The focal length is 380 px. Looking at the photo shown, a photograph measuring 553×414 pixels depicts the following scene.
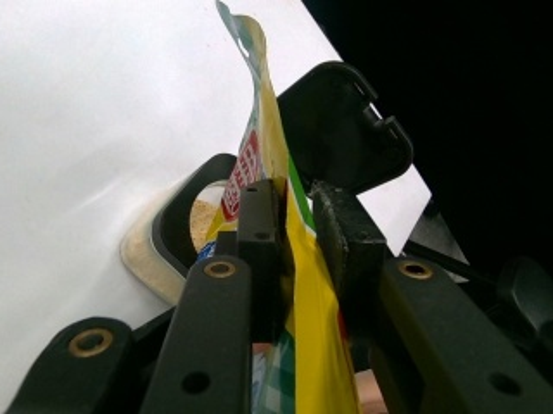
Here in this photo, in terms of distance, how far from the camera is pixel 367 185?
214 millimetres

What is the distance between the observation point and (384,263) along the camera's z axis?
79 mm

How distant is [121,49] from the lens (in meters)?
0.284

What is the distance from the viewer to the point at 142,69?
0.291m

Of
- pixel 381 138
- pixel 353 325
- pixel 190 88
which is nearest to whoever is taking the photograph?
pixel 353 325

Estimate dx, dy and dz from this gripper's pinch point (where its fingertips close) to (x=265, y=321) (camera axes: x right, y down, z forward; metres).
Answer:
(-0.006, 0.024, -0.027)

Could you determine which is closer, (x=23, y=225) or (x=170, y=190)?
(x=23, y=225)

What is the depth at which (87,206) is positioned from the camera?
24.2 centimetres

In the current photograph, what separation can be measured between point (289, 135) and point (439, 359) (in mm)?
175

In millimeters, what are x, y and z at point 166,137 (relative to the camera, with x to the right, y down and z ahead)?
(-86, -55, 290)

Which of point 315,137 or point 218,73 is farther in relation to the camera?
point 218,73

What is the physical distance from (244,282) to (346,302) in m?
0.025

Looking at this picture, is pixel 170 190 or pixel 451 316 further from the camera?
pixel 170 190

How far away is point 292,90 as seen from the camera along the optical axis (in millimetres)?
198

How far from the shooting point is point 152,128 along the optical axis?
28.4 centimetres

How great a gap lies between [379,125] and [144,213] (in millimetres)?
170

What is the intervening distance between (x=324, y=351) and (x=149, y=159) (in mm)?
240

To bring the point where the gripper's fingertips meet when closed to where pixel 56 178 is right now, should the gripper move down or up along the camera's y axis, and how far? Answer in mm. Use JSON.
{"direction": "up", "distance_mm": 21}

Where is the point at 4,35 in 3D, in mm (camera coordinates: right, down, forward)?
(-178, -113, 234)

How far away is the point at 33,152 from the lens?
230 millimetres

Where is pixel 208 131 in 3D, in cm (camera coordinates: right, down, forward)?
(-5.8, -6.4, 31.5)

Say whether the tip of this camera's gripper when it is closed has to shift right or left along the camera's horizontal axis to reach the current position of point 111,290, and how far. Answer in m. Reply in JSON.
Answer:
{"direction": "left", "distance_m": 0.112}

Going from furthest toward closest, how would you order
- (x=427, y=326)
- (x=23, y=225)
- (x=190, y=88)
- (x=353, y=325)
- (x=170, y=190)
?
(x=190, y=88), (x=170, y=190), (x=23, y=225), (x=353, y=325), (x=427, y=326)

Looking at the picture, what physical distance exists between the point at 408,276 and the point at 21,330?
223mm

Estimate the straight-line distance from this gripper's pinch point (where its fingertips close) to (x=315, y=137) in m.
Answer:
0.107

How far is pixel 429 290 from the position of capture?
70 millimetres

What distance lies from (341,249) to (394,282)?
1.3 centimetres
